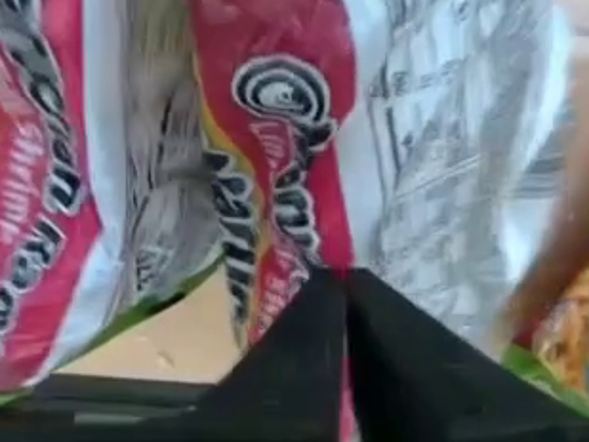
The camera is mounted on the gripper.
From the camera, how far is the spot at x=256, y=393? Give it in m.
about 0.063 m
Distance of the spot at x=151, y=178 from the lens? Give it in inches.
about 4.5 in
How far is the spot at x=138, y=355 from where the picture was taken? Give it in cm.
about 24.1 cm
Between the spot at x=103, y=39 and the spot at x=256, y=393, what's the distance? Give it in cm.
about 5.6 cm
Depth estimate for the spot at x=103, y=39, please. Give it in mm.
about 88 mm
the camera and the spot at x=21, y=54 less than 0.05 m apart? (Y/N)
N
